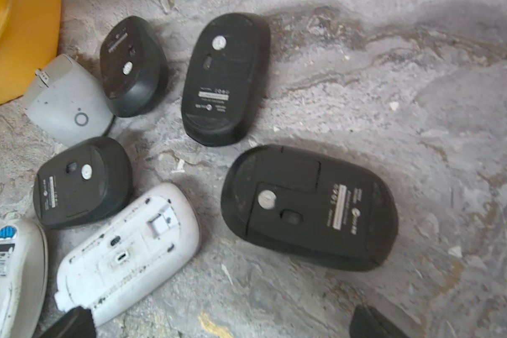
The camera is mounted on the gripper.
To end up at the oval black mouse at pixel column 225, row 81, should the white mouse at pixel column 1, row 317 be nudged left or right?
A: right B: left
A
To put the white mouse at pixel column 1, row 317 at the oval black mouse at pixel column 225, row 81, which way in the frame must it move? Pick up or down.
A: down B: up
B
